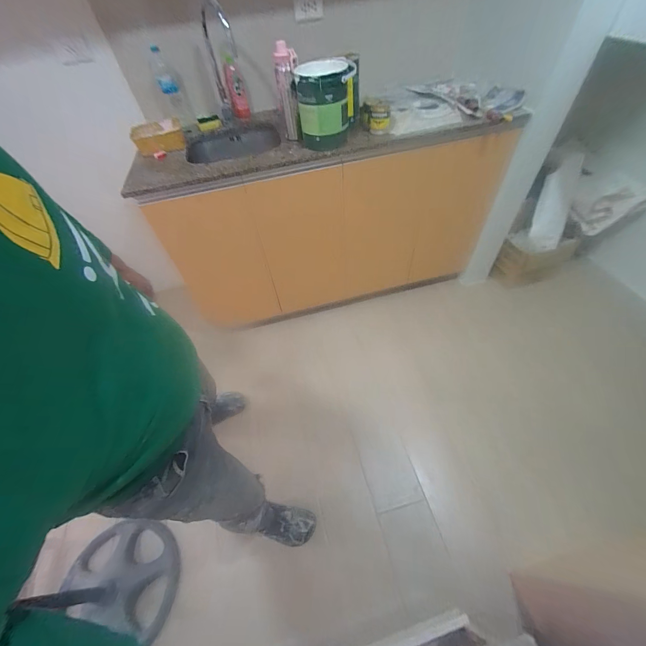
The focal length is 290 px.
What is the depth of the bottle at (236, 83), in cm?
122.5
